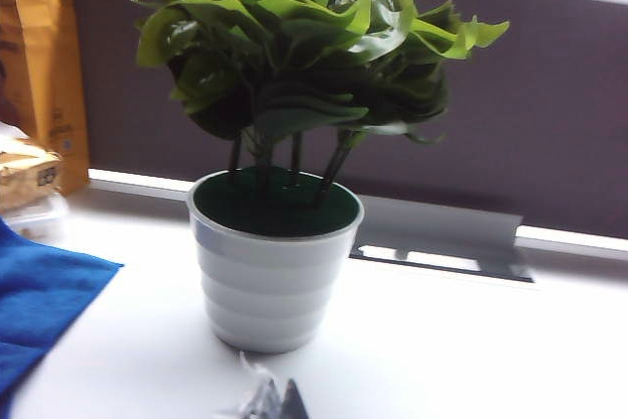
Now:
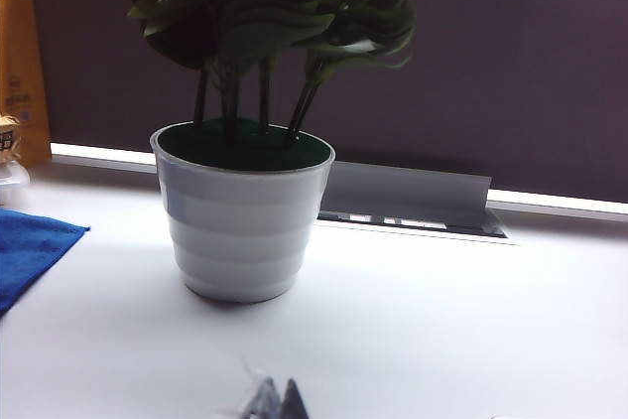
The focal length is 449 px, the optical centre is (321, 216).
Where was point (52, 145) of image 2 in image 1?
[90, 170]
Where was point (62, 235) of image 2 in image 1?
[98, 273]
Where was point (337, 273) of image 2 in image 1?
[361, 321]
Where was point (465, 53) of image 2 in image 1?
[499, 93]
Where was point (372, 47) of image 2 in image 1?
[405, 129]
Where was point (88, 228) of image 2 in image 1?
[123, 265]
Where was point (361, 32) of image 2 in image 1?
[394, 111]
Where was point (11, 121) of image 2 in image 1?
[54, 157]
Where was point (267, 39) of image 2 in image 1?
[301, 121]
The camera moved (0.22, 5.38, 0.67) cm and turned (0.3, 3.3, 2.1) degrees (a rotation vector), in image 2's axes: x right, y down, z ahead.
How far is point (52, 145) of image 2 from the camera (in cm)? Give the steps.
In image 1: (90, 170)
Lens distortion: small
Corrected for the turn = (90, 170) rotated by (-0.3, -3.3, -2.1) degrees = (55, 180)
Parallax in y = 180 - 145 = 35 px
Pixels from centre = 180 - 216 = -36 px
Depth = (focal length · move down - pixels from centre · move ahead) / parallax = (449 · 5.38 - (-36) · 0.67) / 35 = (2415.62 - (-24.12)) / 35 = 2439.74 / 35 = 69.7 cm
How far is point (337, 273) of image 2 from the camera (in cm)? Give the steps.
In image 1: (361, 321)
Lens distortion: small
Corrected for the turn = (361, 321) rotated by (-0.3, -3.3, -2.1) degrees = (339, 322)
Parallax in y = 322 - 273 = 49 px
Pixels from centre = 322 - 216 = 106 px
Depth = (focal length · move down - pixels from centre · move ahead) / parallax = (449 · 5.38 - 106 · 0.67) / 49 = (2415.62 - 71.02) / 49 = 2344.6 / 49 = 47.8 cm
